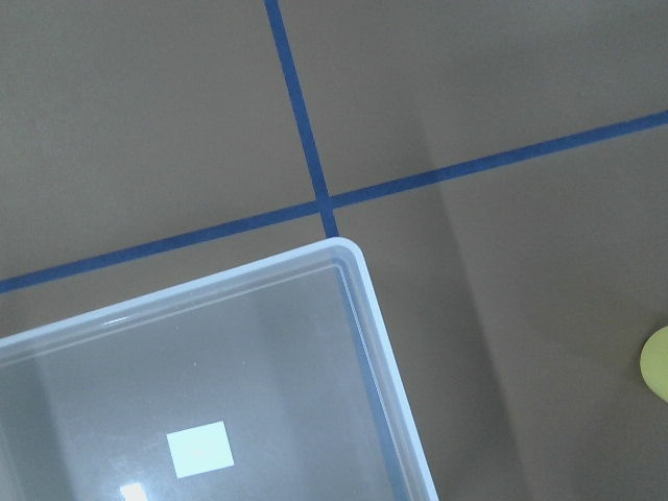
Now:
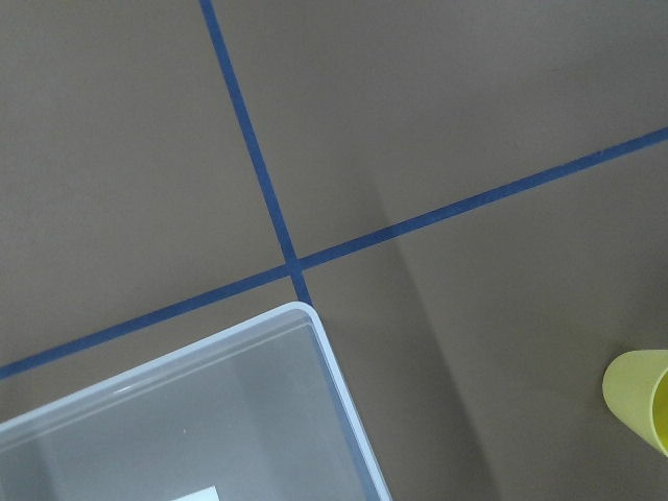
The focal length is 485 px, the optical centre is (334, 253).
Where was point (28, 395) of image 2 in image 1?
[29, 312]
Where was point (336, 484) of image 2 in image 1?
[351, 434]
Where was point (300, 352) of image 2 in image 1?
[325, 293]
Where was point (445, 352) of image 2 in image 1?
[478, 308]
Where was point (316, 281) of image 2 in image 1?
[348, 221]
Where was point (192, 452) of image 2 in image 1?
[201, 387]
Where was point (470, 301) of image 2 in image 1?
[511, 257]
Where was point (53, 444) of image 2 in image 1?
[53, 366]
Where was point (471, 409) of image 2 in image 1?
[499, 370]
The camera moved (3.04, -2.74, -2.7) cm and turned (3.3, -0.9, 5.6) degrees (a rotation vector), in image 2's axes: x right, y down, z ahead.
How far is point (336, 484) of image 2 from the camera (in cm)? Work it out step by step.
Same point in image 1: (351, 434)
Lens distortion: small
Without the rotation = (351, 434) rotated by (-3.3, 0.9, -5.6) degrees = (379, 464)
Shift in x = 379 - 336 = 43 px
Pixels from centre = 379 - 334 = 45 px
Depth = (focal length * move right - pixels from centre * move ahead) / shift = (485 * 3.04 - 45 * (-2.7)) / 43 = (1474.4 - (-121.5)) / 43 = 1595.9 / 43 = 37.1 cm
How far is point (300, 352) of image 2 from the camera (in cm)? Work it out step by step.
Same point in image 1: (325, 293)
Lens distortion: small
Without the rotation = (325, 293) rotated by (-3.3, 0.9, -5.6) degrees = (338, 322)
Shift in x = 338 - 300 = 38 px
Pixels from centre = 338 - 334 = 4 px
Depth = (focal length * move right - pixels from centre * move ahead) / shift = (485 * 3.04 - 4 * (-2.7)) / 38 = (1474.4 - (-10.8)) / 38 = 1485.2 / 38 = 39.1 cm
